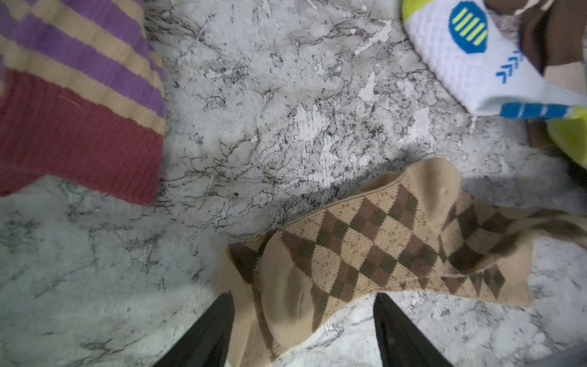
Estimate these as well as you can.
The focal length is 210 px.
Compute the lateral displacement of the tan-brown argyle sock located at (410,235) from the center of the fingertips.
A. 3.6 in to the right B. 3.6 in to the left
A
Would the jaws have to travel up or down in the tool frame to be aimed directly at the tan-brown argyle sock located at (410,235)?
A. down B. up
A
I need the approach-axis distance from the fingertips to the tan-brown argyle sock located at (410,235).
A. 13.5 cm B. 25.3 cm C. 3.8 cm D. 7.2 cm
D
